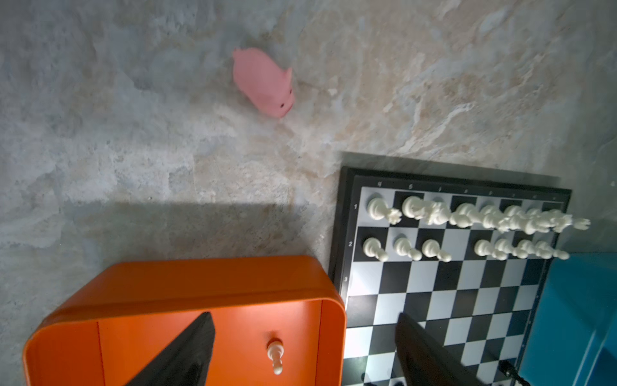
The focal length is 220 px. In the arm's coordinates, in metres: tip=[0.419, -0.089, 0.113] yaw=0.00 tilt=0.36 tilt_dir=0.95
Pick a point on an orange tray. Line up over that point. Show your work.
Orange tray: at (266, 298)
Where the gripper would land: (276, 239)
Offset right in the image ≈ -0.012 m
Offset up in the image ≈ -0.016 m
Image right, in the arm's axes = (cos(yaw), sin(yaw)) = (cos(0.00), sin(0.00)) = (1.000, 0.000)
Image up, in the arm's axes = (-sin(yaw), cos(yaw)) = (0.000, 1.000)
Move = offset right * image right + offset up * image up = -0.012 * (1.000, 0.000) + (-0.016) * (0.000, 1.000) = (-0.012, -0.016) m
Goal = tip + move = (0.419, -0.089) + (-0.012, -0.016) = (0.407, -0.105) m
Distance to move = sqrt((-0.012)^2 + (-0.016)^2) = 0.02000 m
Lined up to begin with (within 0.02 m)? 0.02000 >= 0.02, so no
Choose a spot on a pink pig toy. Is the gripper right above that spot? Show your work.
Pink pig toy: at (260, 78)
Where the gripper would land: (276, 239)
Offset right in the image ≈ -0.011 m
Offset up in the image ≈ 0.116 m
Image right, in the arm's axes = (cos(yaw), sin(yaw)) = (cos(0.00), sin(0.00)) = (1.000, 0.000)
Image up, in the arm's axes = (-sin(yaw), cos(yaw)) = (0.000, 1.000)
Move = offset right * image right + offset up * image up = -0.011 * (1.000, 0.000) + 0.116 * (0.000, 1.000) = (-0.011, 0.116) m
Goal = tip + move = (0.419, -0.089) + (-0.011, 0.116) = (0.408, 0.027) m
Distance to move = sqrt((-0.011)^2 + 0.116^2) = 0.117 m
Lined up (within 0.02 m)? 0.117 >= 0.02, so no
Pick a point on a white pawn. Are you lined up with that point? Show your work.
White pawn: at (371, 247)
Where the gripper would land: (276, 239)
Offset right in the image ≈ 0.080 m
Offset up in the image ≈ -0.005 m
Image right, in the arm's axes = (cos(yaw), sin(yaw)) = (cos(0.00), sin(0.00)) = (1.000, 0.000)
Image up, in the arm's axes = (-sin(yaw), cos(yaw)) = (0.000, 1.000)
Move = offset right * image right + offset up * image up = 0.080 * (1.000, 0.000) + (-0.005) * (0.000, 1.000) = (0.080, -0.005) m
Goal = tip + move = (0.419, -0.089) + (0.080, -0.005) = (0.499, -0.094) m
Distance to move = sqrt(0.080^2 + (-0.005)^2) = 0.080 m
Lined up (within 0.02 m)? 0.080 >= 0.02, so no
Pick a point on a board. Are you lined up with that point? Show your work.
Board: at (472, 298)
Where the gripper would land: (276, 239)
Offset right in the image ≈ 0.214 m
Offset up in the image ≈ -0.077 m
Image right, in the arm's axes = (cos(yaw), sin(yaw)) = (cos(0.00), sin(0.00)) = (1.000, 0.000)
Image up, in the arm's axes = (-sin(yaw), cos(yaw)) = (0.000, 1.000)
Move = offset right * image right + offset up * image up = 0.214 * (1.000, 0.000) + (-0.077) * (0.000, 1.000) = (0.214, -0.077) m
Goal = tip + move = (0.419, -0.089) + (0.214, -0.077) = (0.633, -0.166) m
Distance to move = sqrt(0.214^2 + (-0.077)^2) = 0.227 m
Lined up (within 0.02 m)? 0.227 >= 0.02, so no
